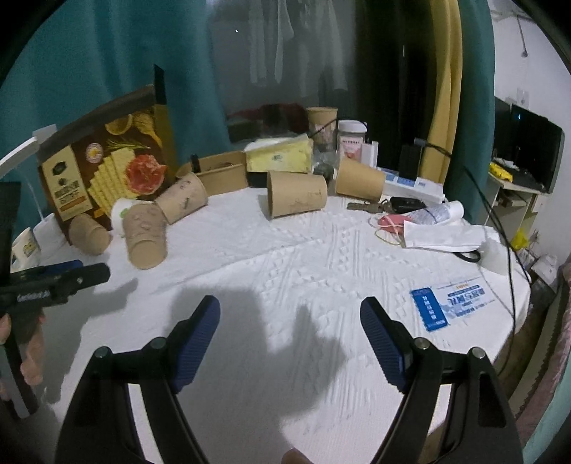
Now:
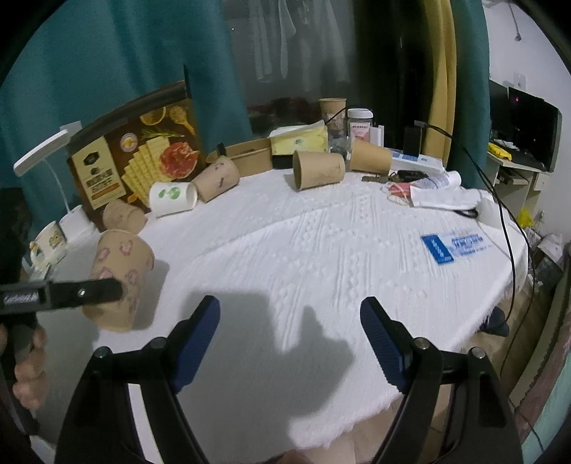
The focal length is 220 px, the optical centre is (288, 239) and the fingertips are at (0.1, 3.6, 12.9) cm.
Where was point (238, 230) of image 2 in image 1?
[196, 266]
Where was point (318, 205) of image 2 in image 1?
[291, 240]
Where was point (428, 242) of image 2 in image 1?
[419, 299]
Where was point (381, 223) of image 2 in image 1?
[363, 271]
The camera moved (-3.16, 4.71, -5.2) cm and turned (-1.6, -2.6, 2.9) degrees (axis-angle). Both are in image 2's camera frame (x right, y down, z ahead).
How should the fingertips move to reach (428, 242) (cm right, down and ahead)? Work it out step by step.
In image 1: (419, 299)
Lens distortion: too large to triangulate
Estimated depth ≈ 24.6 cm
Right of the camera ≈ 18.4 cm
Down from the camera ≈ 0.4 cm
Offset = (right, down, depth) − fingertips = (18.4, 0.4, 24.6) − (0.1, 3.6, 12.9) = (18.3, -3.2, 11.7) cm
Would closing now pinch that exact spot? no
